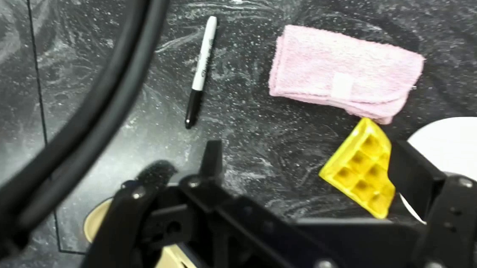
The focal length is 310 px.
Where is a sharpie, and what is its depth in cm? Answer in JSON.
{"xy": [201, 65], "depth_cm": 36.1}
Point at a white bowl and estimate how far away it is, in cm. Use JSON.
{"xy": [467, 154], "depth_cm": 33.3}
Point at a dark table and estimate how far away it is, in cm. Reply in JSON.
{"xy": [244, 124], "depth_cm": 37.7}
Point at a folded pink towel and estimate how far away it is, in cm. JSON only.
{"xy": [345, 65], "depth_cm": 32.1}
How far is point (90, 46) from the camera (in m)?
0.392
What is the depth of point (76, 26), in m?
0.390
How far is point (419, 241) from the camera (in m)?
0.077
